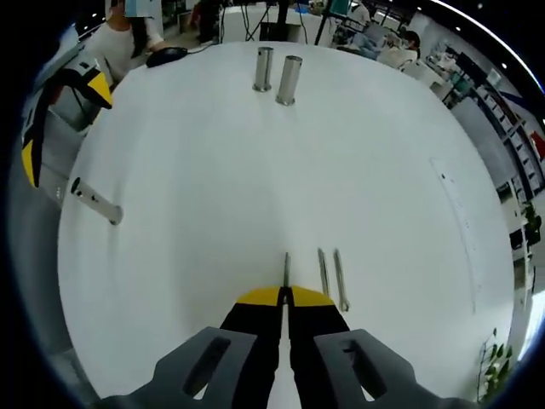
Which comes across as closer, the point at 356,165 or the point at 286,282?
the point at 286,282

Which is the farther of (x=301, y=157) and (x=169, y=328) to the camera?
(x=301, y=157)

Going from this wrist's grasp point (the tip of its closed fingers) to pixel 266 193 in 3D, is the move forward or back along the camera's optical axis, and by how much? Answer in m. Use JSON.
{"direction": "forward", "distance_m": 0.023}

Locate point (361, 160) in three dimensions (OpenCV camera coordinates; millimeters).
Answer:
(89, -53, 182)

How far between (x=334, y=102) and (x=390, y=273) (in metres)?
0.230

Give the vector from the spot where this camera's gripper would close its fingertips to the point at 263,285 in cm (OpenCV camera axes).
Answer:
(-1.7, -0.7, -0.5)

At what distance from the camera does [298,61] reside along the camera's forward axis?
0.147 m

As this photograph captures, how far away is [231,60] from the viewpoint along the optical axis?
0.821 feet

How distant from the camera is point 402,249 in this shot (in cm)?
14.7

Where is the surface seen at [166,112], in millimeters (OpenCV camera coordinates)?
(-149, -124, 175)

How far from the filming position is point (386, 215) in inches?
6.26

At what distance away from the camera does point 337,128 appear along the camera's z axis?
0.648 feet

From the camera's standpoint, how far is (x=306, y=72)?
0.258m

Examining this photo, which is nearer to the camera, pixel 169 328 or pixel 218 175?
pixel 169 328

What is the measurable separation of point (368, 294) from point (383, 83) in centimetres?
46.9

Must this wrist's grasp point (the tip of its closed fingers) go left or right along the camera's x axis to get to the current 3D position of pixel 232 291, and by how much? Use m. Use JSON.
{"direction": "left", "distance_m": 0.039}

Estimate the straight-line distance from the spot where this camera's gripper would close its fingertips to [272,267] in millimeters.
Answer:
21

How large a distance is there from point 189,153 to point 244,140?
57 mm

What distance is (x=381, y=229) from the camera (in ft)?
0.499

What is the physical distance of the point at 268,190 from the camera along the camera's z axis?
0.151 meters

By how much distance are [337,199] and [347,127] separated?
0.111 meters

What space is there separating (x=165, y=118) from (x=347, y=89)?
289 mm

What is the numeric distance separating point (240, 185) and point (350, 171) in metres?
0.109

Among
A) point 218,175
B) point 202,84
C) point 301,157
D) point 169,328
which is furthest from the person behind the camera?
point 202,84

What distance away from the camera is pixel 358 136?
198 mm

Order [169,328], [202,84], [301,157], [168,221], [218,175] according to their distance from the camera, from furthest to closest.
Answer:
1. [202,84]
2. [301,157]
3. [218,175]
4. [168,221]
5. [169,328]

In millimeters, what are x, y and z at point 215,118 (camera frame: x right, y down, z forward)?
(-74, -101, 177)
